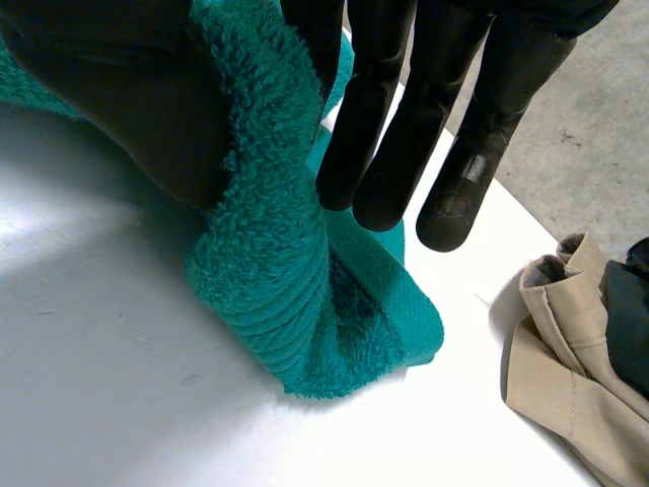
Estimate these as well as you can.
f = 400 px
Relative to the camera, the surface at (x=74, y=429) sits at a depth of 3.8 inches.
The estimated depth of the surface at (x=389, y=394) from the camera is 6.7 inches.
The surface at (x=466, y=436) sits 7.2 inches from the camera.
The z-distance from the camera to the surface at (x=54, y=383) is 3.9 inches.
